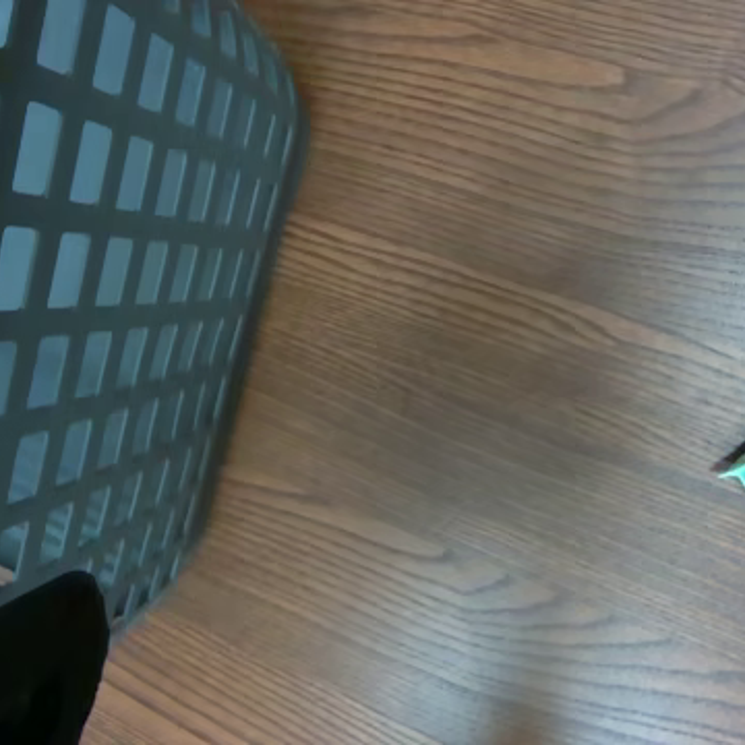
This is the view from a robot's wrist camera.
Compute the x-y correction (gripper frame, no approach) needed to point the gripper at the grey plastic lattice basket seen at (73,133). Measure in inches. Go 4.4 in left and 1.9 in up.
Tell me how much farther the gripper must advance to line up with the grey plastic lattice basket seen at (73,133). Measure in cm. That'd be 14.3 cm.
